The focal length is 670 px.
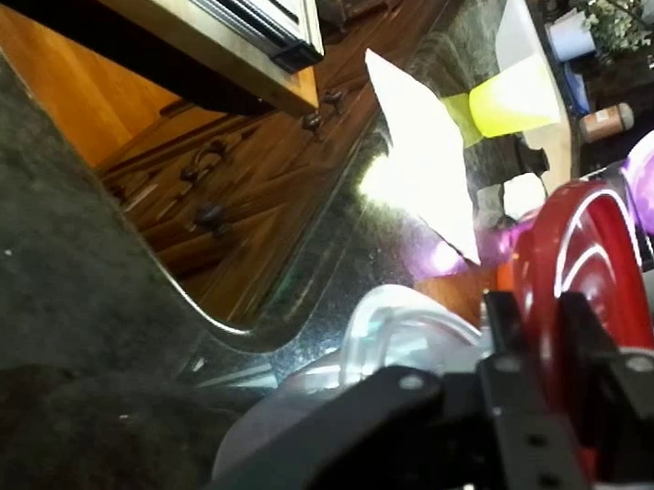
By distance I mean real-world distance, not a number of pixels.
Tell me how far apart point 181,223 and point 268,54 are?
17.4 centimetres

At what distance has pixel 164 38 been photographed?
21.69 inches

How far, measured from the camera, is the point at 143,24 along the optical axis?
1.744ft

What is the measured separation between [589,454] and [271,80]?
1.760 feet

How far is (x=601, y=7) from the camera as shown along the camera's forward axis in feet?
4.92

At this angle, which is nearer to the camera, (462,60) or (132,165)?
(462,60)

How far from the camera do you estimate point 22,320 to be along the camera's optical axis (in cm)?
21.3

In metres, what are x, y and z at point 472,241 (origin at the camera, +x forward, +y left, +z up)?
(0.606, -0.133, 0.003)

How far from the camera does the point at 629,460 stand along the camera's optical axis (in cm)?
11.0

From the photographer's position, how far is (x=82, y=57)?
1.39 meters

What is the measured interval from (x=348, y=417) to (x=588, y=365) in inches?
2.11

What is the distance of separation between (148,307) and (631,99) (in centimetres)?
160.9

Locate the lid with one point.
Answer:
(596, 247)

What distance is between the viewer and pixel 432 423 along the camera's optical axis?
11.6 centimetres

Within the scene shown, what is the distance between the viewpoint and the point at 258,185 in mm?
631

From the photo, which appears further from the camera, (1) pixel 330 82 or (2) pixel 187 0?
(1) pixel 330 82

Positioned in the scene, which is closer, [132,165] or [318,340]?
[318,340]

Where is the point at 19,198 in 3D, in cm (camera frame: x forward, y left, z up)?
(22.6, 9.5, 1.4)
